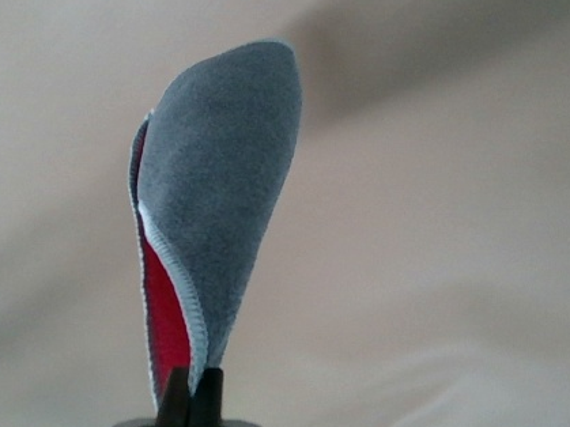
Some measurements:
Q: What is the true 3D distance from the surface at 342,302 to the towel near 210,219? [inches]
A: ~19.0 inches
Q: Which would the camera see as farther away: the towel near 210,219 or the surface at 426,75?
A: The surface at 426,75
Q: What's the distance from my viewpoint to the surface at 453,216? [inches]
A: ~21.7 inches
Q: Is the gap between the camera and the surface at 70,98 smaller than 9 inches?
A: No
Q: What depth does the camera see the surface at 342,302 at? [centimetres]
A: ~62.5 centimetres
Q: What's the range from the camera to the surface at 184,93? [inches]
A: ~7.7 inches
